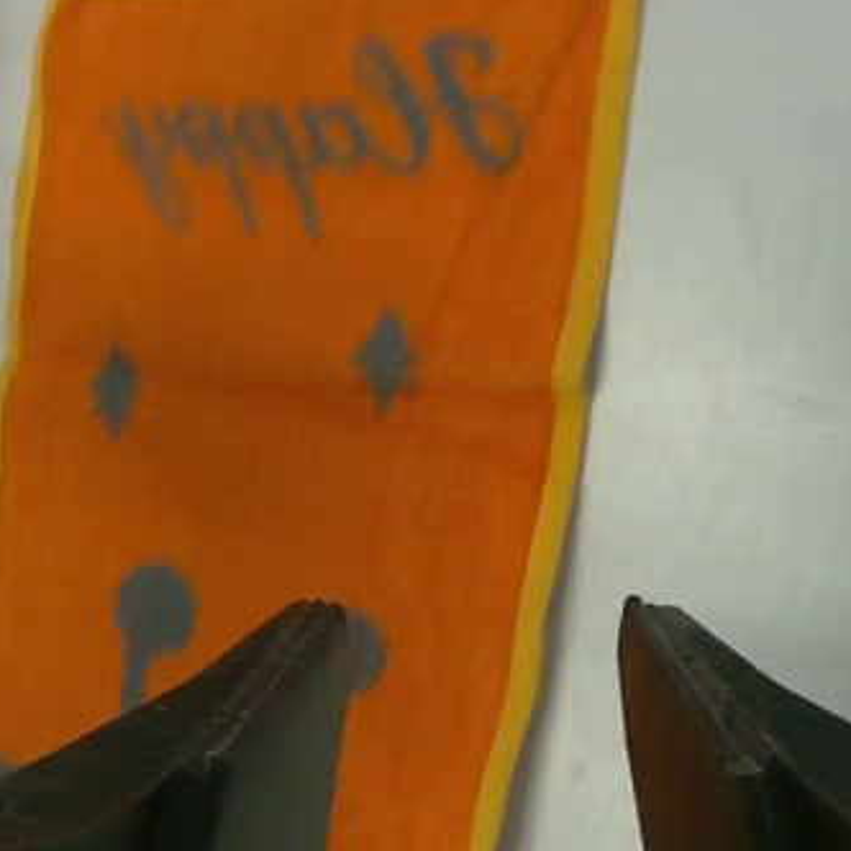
Question: what's the side-to-side gap from the fingers to the orange cloth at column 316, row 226
A: 0.057 meters to the left
B: 0.057 meters to the right
Answer: A

Question: Distance the end effector must still advance to draw even with the orange cloth?
A: 0.220 meters
B: 0.063 meters
C: 0.118 meters
D: 0.034 meters
Answer: A

